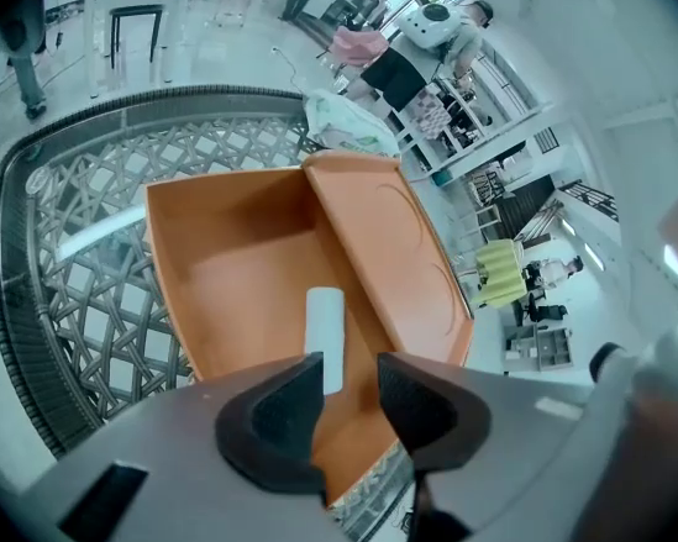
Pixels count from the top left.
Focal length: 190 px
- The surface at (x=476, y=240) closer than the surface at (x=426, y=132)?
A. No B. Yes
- A.
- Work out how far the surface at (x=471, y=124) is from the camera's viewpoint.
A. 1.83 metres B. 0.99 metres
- A.
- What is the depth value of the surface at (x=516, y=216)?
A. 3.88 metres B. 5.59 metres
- A.
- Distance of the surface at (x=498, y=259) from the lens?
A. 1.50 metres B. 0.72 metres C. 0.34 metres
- A.
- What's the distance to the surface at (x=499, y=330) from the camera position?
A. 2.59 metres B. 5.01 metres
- A.
